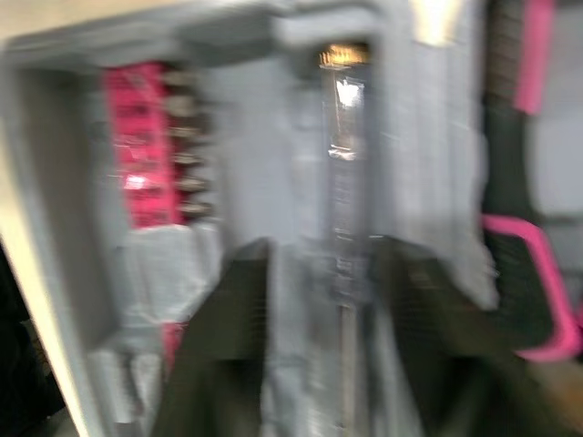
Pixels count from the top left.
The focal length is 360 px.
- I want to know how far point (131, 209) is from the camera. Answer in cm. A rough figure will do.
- Looks like 11 centimeters.
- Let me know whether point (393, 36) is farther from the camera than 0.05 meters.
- Yes.
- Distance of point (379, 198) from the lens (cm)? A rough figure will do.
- Around 10 centimeters.
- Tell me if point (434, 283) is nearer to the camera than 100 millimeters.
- Yes.
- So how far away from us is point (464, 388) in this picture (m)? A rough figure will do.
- 0.06 meters.
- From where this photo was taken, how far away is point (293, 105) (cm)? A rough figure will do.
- About 10 centimeters.
